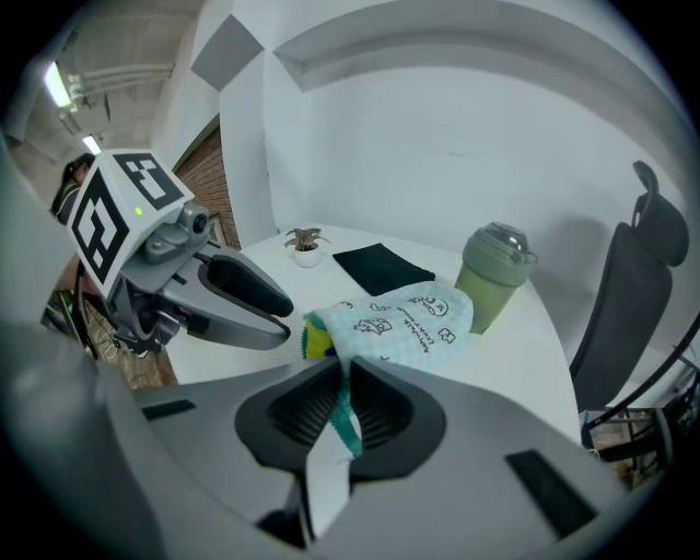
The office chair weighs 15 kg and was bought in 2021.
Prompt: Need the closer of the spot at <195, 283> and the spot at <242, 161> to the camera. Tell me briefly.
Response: The spot at <195, 283> is closest.

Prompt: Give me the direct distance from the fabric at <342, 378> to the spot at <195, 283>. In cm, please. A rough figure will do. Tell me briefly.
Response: Close to 12 centimeters.

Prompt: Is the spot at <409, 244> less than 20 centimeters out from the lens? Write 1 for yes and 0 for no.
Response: 0

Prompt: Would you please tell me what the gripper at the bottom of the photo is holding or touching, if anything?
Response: The gripper is pinching a pale, checked cloth with printed drawings on it.

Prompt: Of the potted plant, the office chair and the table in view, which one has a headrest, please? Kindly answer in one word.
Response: Chair

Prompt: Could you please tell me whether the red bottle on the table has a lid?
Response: The bottle on the table is green rather than red, and it does have a lid.

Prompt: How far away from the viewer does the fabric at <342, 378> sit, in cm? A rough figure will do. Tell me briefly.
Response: 10 centimeters or so.

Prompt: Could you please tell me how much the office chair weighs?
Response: 15 kg

